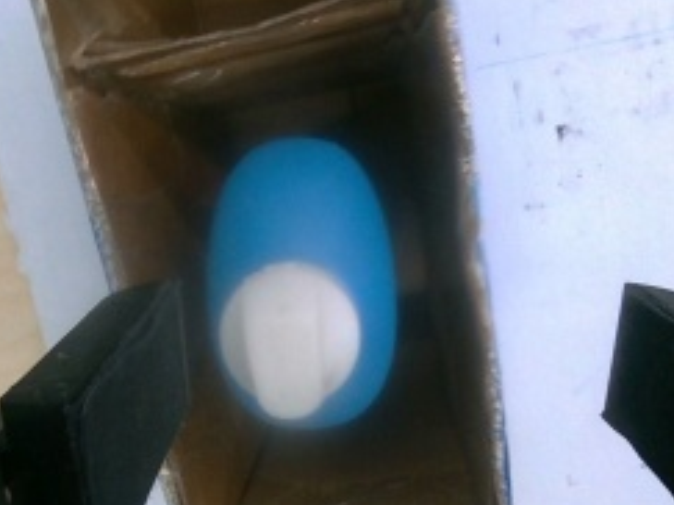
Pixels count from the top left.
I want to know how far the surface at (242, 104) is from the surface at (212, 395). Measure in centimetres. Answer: Approximately 14.1 cm.
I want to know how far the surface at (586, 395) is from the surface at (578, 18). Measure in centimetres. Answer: Approximately 20.2 cm.
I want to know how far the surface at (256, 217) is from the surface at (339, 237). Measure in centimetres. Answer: Approximately 2.3 cm.
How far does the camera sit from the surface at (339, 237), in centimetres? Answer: Approximately 15.7 cm.
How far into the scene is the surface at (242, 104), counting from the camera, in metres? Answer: Approximately 0.288 m.
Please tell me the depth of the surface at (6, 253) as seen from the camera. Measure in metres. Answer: Approximately 0.352 m.
